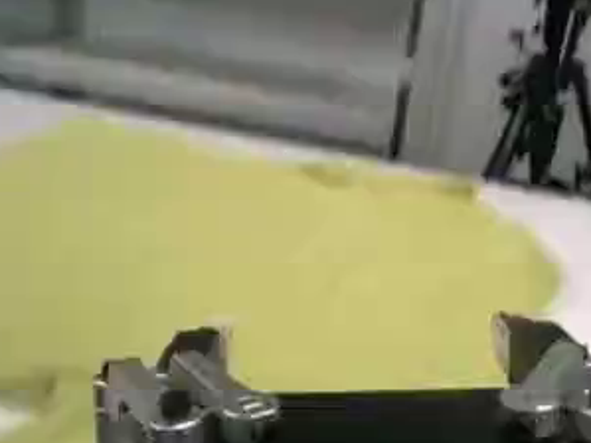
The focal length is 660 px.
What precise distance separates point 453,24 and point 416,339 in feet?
4.496

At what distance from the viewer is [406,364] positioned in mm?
323

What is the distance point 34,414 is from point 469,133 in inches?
59.34

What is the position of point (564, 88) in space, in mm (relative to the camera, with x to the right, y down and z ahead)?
(461, -228, 1077)

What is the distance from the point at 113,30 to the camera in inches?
53.79

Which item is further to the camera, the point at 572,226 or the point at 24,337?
the point at 572,226

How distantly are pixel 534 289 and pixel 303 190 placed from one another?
0.624 feet

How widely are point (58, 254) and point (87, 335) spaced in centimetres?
8.2

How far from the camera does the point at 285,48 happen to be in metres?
1.254

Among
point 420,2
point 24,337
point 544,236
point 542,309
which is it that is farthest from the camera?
point 420,2

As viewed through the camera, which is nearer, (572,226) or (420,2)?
(572,226)

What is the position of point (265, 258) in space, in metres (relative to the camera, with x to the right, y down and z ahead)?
(-0.017, 0.022, 0.407)

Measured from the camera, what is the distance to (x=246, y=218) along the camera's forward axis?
45.3cm

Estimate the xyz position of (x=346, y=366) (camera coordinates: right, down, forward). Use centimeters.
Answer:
(2.5, 7.0, 31.7)

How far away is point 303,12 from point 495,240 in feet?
2.957

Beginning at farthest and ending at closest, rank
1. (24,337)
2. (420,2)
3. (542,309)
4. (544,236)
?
(420,2), (544,236), (542,309), (24,337)

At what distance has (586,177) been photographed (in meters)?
1.236

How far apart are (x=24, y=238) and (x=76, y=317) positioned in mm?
90

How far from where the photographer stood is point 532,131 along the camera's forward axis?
1145mm

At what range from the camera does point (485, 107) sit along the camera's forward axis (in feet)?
5.281

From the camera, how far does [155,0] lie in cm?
134.3

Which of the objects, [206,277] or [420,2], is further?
[420,2]

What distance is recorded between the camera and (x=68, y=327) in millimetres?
327
